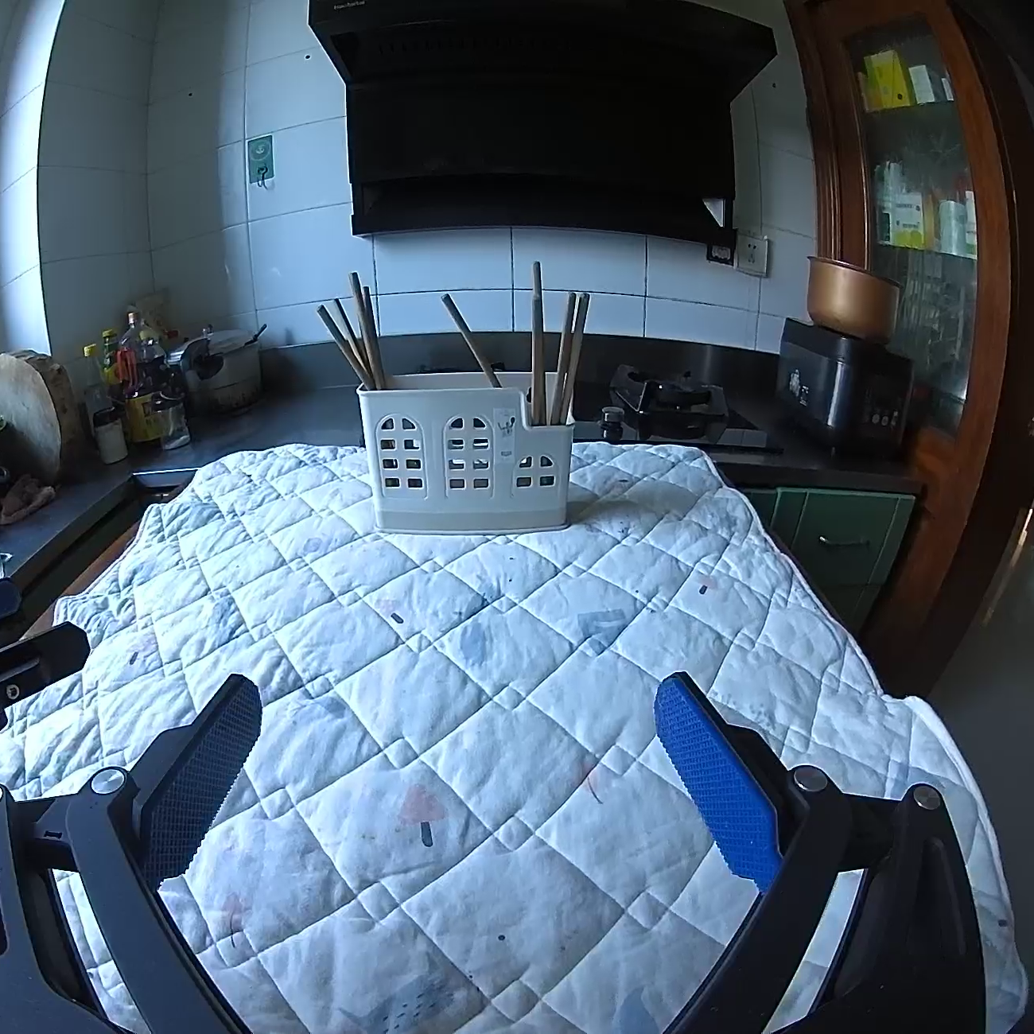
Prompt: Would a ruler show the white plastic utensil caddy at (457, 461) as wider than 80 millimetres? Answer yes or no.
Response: yes

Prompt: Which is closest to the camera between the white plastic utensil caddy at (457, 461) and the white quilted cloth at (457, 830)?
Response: the white quilted cloth

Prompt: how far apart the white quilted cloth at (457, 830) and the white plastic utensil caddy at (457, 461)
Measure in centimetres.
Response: about 31 centimetres

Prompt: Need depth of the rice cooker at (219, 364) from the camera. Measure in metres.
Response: about 0.95 metres

